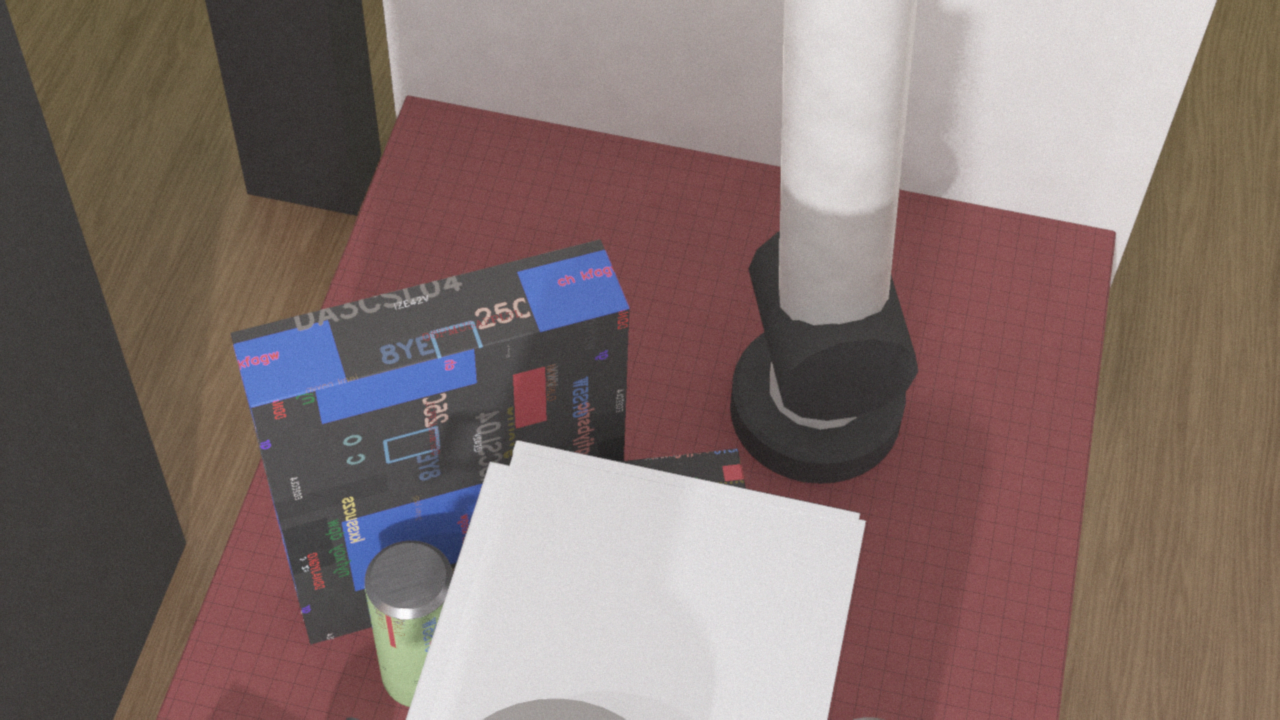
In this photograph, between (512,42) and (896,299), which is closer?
(896,299)

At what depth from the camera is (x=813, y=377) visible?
1.280 metres

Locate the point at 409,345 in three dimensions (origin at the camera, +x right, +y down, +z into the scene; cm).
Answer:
(-12.7, -0.8, 108.9)

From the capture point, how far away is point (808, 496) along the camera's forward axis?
1.374 m

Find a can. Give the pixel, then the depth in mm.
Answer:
(405,610), 1168 mm

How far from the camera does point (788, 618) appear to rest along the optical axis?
0.939 m

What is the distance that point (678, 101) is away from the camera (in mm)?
1510

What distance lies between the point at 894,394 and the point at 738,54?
300 millimetres

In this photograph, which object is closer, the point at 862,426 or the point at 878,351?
the point at 878,351

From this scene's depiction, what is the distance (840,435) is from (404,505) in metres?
0.327

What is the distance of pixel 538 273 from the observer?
1.120 metres

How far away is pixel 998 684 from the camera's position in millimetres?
1297

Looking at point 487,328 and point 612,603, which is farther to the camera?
point 487,328

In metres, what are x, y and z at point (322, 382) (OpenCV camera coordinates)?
(-0.173, 0.012, 1.074)

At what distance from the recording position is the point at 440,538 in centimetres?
124.4

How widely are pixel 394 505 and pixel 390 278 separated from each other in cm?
31.8

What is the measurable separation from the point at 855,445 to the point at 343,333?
0.416 m

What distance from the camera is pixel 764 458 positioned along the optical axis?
1375 mm
